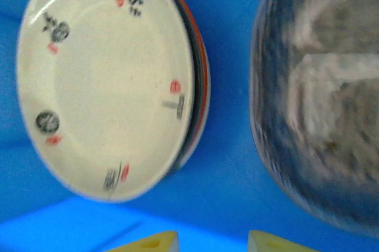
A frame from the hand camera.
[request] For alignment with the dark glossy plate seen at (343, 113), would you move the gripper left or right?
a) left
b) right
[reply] b)
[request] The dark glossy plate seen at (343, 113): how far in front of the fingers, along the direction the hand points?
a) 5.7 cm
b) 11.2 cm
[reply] a)
